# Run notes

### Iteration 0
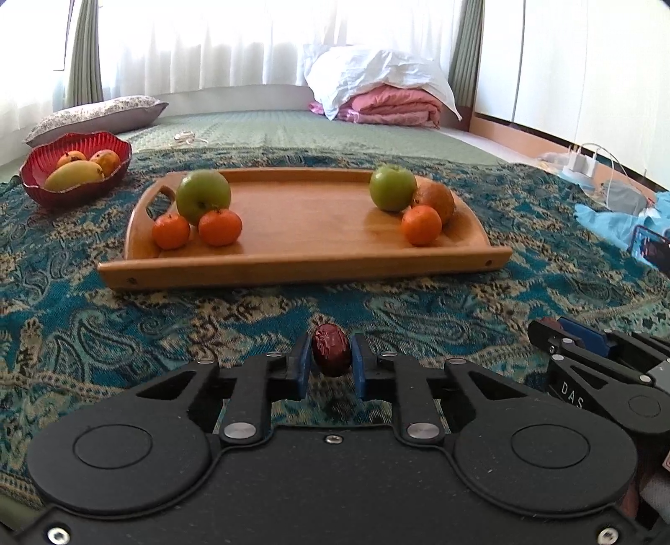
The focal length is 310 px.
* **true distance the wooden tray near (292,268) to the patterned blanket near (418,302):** 3.9 inches
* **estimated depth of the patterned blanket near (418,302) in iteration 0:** 9.3 inches

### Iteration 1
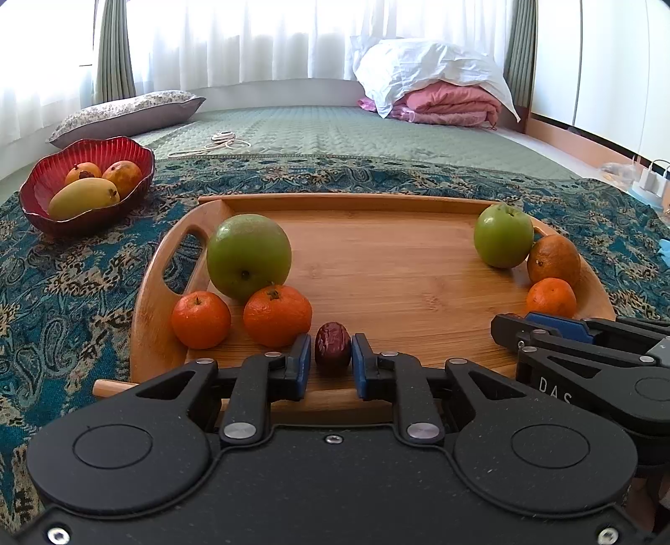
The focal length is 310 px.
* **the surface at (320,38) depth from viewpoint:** 48.5 inches
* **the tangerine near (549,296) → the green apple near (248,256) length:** 8.0 inches
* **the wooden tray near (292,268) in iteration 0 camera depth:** 9.1 inches
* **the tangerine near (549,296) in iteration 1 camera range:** 7.0 inches
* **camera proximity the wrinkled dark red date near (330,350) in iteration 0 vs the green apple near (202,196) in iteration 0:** the wrinkled dark red date
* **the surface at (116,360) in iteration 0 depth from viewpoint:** 6.0 inches
